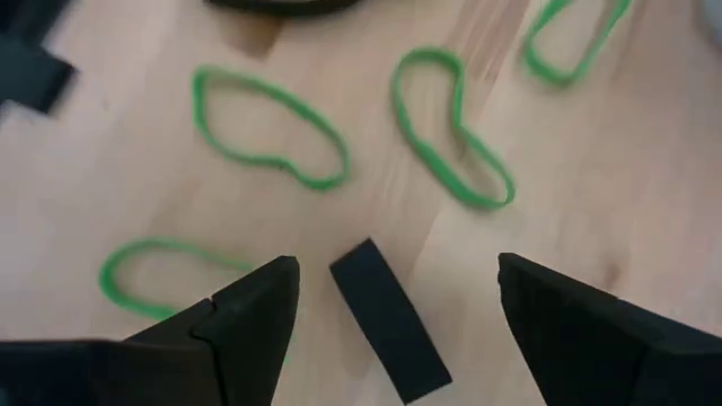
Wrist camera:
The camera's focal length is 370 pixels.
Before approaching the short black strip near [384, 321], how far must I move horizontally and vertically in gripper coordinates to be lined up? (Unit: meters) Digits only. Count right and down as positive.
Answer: [-0.002, 0.036]
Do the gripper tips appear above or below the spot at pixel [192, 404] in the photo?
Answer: above
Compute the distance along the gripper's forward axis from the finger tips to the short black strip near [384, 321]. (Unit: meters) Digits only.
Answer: 0.020
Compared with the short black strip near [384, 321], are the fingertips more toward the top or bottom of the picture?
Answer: top
